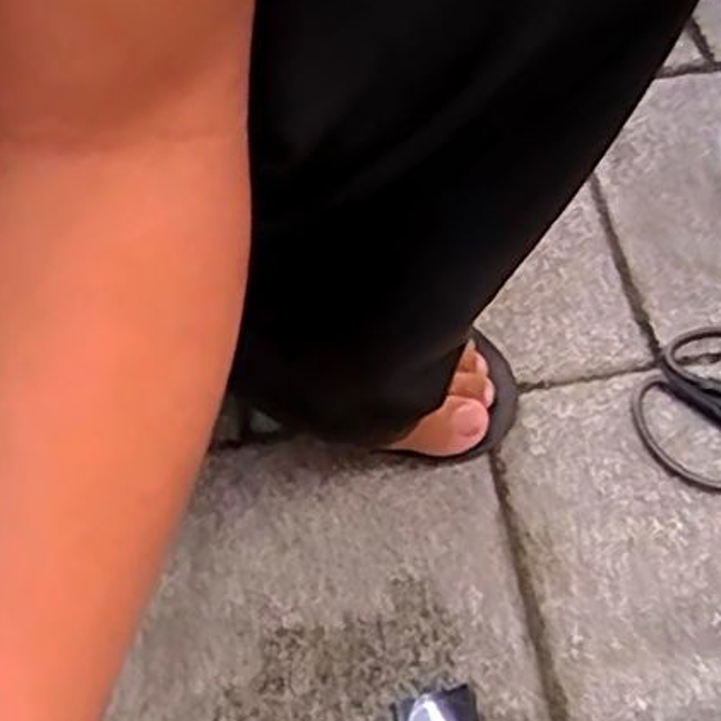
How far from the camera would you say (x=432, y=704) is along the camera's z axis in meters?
0.488

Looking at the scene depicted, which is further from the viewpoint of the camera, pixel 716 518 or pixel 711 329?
pixel 711 329

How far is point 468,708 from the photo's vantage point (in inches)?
19.09

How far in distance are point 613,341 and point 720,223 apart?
0.373 ft

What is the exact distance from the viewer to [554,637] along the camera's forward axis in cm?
50.4

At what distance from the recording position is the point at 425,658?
508mm

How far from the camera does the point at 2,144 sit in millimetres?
270

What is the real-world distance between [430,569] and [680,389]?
18.0 centimetres

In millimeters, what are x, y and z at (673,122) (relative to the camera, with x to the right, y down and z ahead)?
(223, -170, 674)

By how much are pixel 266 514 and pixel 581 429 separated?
0.183 m

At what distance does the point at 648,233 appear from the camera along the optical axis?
0.622 metres

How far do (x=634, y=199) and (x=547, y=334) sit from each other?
0.122 meters

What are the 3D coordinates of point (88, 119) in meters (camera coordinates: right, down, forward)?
(-0.067, -0.061, 0.260)

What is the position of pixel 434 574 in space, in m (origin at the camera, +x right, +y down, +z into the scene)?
(0.041, 0.113, 0.530)

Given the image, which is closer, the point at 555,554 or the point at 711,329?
the point at 555,554

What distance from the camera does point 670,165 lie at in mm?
649

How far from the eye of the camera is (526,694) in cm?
49.0

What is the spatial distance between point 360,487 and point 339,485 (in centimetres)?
1.2

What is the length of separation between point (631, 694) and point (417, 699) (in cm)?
10.5

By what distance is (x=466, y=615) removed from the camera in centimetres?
51.6
